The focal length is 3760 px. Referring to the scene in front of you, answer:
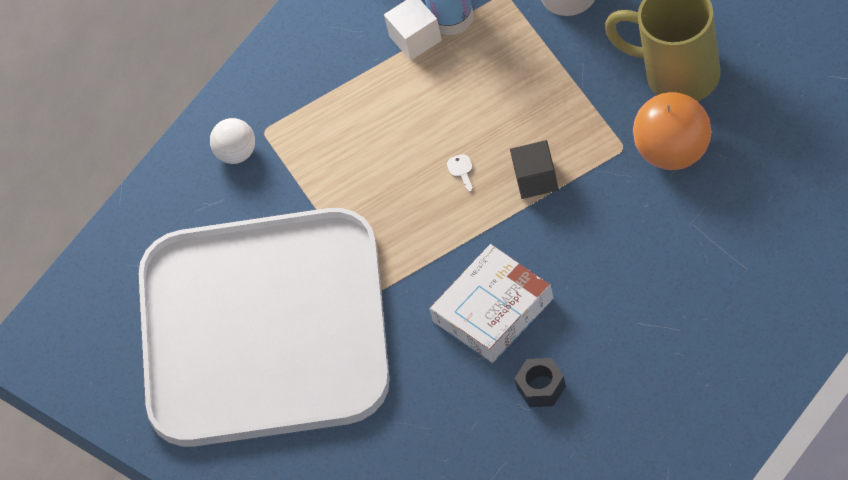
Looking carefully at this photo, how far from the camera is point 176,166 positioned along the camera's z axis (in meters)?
3.565

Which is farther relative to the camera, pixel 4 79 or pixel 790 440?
pixel 4 79

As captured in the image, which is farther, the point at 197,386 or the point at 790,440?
the point at 197,386

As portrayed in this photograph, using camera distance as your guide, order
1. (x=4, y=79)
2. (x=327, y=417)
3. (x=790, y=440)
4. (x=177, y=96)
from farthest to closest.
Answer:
(x=177, y=96) → (x=4, y=79) → (x=327, y=417) → (x=790, y=440)

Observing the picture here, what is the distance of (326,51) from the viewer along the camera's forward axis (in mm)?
3611

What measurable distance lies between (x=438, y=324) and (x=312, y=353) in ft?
0.387

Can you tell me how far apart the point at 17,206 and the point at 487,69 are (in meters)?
0.654

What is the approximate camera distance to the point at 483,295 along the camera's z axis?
3414 millimetres

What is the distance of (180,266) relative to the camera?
3.501m

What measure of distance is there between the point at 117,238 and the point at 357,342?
0.266 m

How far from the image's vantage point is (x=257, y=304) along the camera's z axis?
3467mm

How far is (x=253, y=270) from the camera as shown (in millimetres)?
3487

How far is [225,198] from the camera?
3538mm

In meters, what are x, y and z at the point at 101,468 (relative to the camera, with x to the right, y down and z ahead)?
(-0.379, 0.269, 4.423)

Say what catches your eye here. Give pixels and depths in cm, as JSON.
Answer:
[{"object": "mug", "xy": [673, 45], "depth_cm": 344.1}, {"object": "tray", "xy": [262, 327], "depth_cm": 345.4}]

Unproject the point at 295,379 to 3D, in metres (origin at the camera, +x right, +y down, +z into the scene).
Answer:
(-0.117, 0.127, 3.420)

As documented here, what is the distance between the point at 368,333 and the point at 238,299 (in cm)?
13.0

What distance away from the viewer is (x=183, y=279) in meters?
3.493
